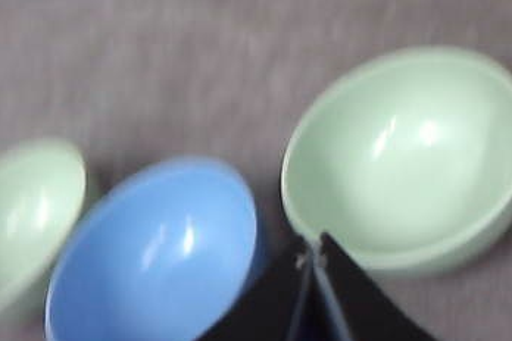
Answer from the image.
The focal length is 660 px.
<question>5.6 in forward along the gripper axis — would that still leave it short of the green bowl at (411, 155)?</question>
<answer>yes</answer>
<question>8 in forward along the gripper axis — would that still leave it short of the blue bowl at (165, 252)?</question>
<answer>yes</answer>
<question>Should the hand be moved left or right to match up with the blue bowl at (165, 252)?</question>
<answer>left</answer>
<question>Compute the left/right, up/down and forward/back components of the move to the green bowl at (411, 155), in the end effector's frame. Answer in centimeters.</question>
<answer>right by 6.0 cm, down by 9.0 cm and forward by 25.1 cm</answer>
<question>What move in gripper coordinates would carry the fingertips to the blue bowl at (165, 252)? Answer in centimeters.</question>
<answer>left by 9.6 cm, down by 16.3 cm and forward by 25.9 cm</answer>
